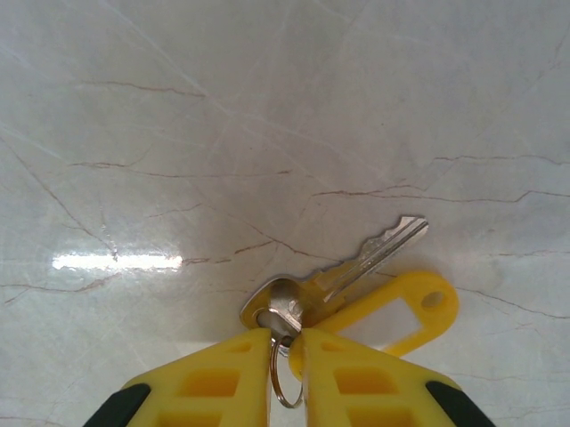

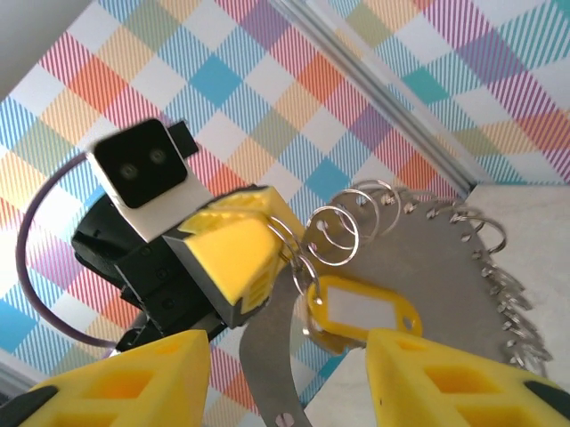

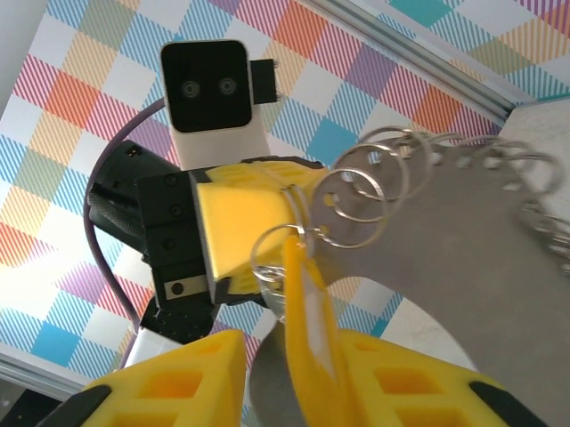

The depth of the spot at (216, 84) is 0.169 metres.
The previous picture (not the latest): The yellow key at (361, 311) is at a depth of 0.143 metres.
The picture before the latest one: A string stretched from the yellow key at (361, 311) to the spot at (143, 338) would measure 0.221 metres.
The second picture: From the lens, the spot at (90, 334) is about 0.771 metres away.
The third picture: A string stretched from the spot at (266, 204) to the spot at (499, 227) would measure 0.065 metres.
